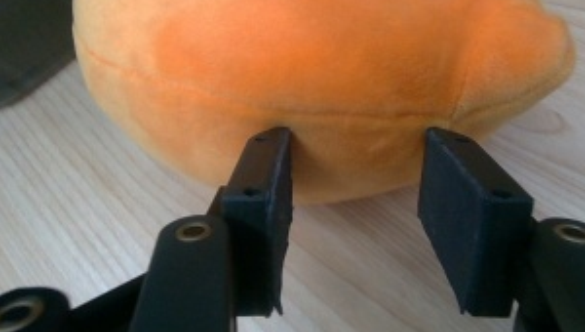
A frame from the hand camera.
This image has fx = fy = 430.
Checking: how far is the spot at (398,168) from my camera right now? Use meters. 0.122 m
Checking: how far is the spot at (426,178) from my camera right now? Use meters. 0.106 m
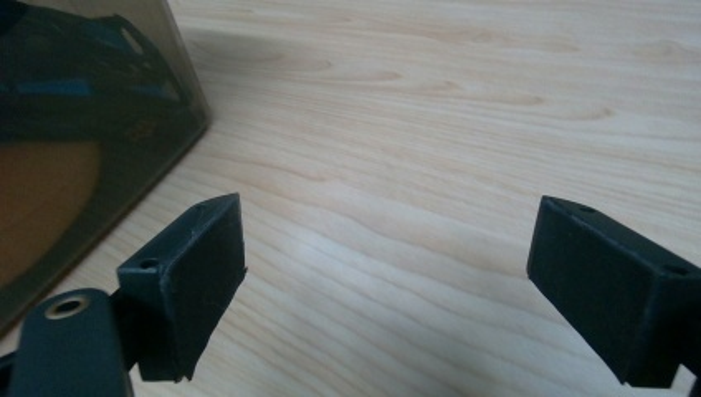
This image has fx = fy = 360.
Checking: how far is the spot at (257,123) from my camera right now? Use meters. 0.218 m
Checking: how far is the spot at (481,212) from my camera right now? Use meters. 0.158 m
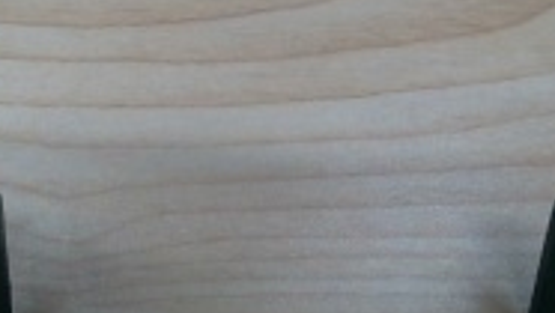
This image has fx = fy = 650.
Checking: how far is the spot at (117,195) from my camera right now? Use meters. 0.110 m
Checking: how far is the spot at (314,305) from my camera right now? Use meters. 0.103 m
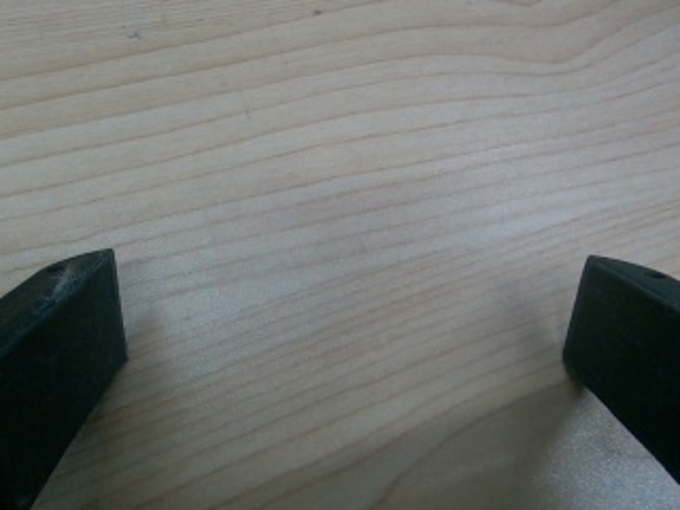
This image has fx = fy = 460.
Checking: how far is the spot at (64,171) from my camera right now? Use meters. 0.111 m
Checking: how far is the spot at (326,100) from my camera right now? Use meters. 0.127 m
